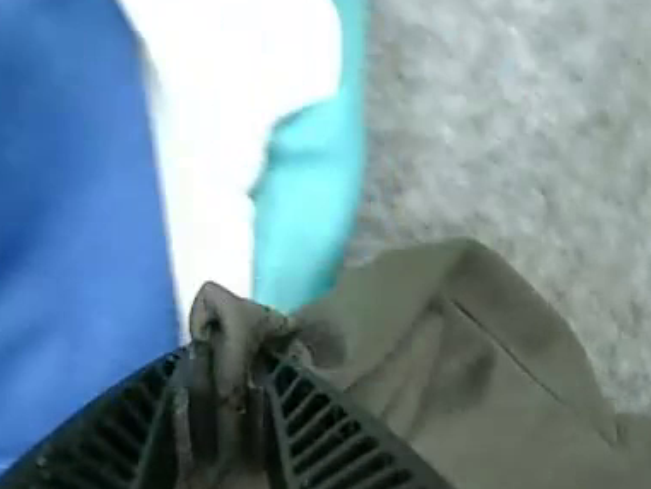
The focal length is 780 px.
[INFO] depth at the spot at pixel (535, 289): 18 cm.
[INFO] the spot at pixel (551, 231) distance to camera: 18 cm.
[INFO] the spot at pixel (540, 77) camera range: 17 cm.
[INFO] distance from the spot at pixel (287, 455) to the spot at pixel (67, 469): 3 cm.
